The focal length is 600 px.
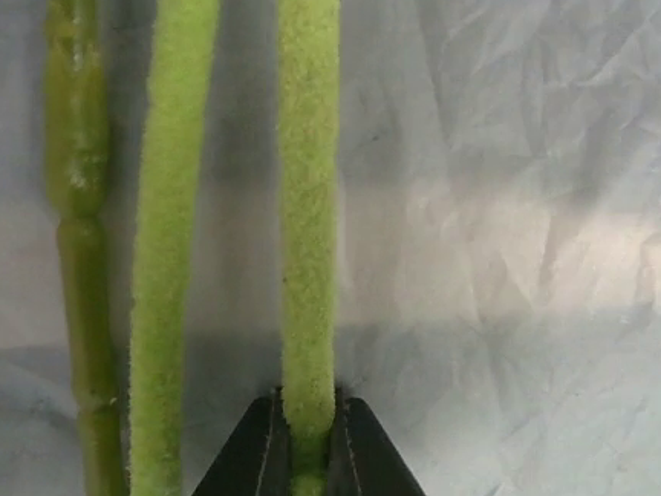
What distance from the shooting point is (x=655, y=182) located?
8.5cm

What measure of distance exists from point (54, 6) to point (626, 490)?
113mm

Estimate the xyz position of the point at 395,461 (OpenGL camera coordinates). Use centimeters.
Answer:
(0.7, -2.4, -7.0)

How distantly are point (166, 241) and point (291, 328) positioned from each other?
0.78 inches

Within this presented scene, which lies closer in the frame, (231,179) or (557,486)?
(231,179)

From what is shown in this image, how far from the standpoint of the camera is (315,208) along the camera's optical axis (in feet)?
0.240

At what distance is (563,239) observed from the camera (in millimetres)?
87

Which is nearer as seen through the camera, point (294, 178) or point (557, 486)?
point (294, 178)

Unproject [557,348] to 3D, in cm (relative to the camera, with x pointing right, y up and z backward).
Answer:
(3.4, -1.5, -9.3)

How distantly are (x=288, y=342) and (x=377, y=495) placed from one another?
23 millimetres

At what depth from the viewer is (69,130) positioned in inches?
2.97

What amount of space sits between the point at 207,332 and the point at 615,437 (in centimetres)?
6.7

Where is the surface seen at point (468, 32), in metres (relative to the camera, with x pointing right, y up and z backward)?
(0.018, 0.028, -0.078)

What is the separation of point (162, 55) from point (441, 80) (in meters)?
0.036

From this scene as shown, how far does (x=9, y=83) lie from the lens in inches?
2.97

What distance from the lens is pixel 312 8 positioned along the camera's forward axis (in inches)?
2.55

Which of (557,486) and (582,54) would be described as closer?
(582,54)

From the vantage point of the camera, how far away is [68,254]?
0.081 meters

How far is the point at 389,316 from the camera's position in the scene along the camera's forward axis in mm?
89

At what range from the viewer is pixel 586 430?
98mm
